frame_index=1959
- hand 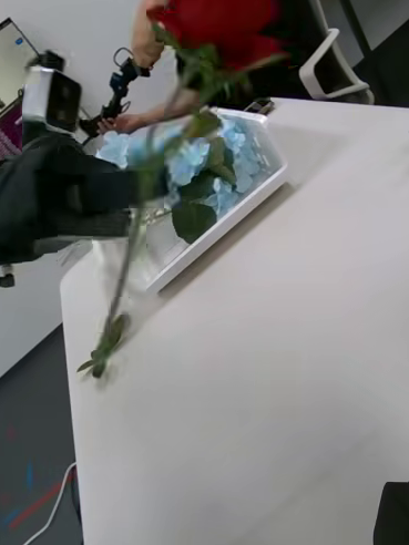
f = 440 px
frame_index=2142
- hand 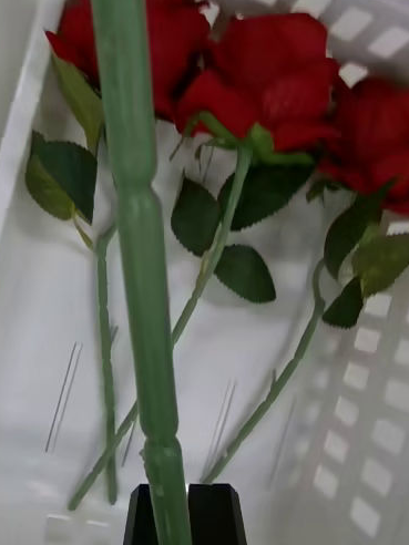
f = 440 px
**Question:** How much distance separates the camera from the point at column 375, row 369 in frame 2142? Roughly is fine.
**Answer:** 28 cm.

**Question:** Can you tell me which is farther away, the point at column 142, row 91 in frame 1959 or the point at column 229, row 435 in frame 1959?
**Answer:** The point at column 142, row 91 in frame 1959.

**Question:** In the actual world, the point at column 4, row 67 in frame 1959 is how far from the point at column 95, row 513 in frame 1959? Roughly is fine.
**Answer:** 208 cm.

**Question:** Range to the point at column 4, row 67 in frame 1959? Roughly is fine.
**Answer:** 197 cm.

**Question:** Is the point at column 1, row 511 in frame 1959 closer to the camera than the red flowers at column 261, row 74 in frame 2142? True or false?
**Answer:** False.

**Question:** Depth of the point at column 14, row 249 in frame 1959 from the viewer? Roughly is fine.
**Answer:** 33 cm.

